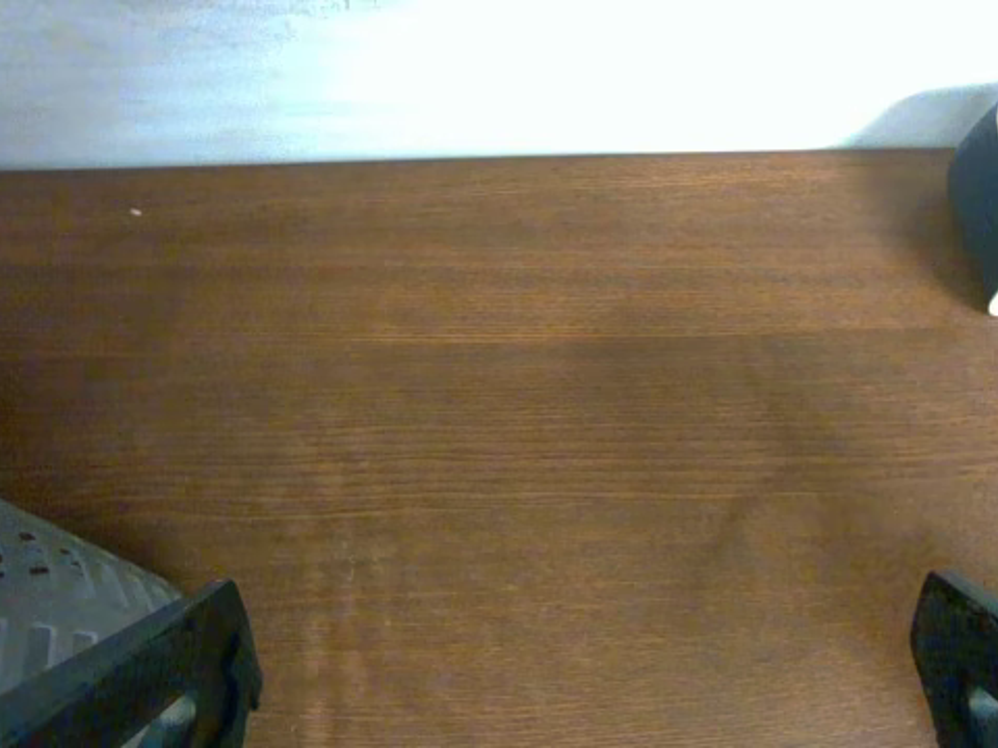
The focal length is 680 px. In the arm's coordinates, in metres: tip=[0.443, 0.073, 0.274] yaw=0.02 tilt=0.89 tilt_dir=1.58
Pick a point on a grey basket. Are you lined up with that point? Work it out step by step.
Grey basket: at (28, 593)
Going straight down, the gripper lands at: (577, 668)
Gap right in the picture ≈ -0.180 m
Gap up in the picture ≈ 0.017 m
Picture right, in the arm's axes = (cos(yaw), sin(yaw)) = (cos(0.02), sin(0.02)) = (1.000, 0.020)
Picture up, in the arm's axes = (-sin(yaw), cos(yaw)) = (-0.020, 1.000)
Move = gap right · picture right + gap up · picture up = -0.180 · (1.000, 0.020) + 0.017 · (-0.020, 1.000) = (-0.180, 0.013) m
Target = tip + move = (0.443, 0.073) + (-0.180, 0.013) = (0.263, 0.086) m
Length of the move = √((-0.180)² + 0.013²) = 0.180 m
Lined up (within 0.02 m)? 0.180 ≥ 0.02, so no
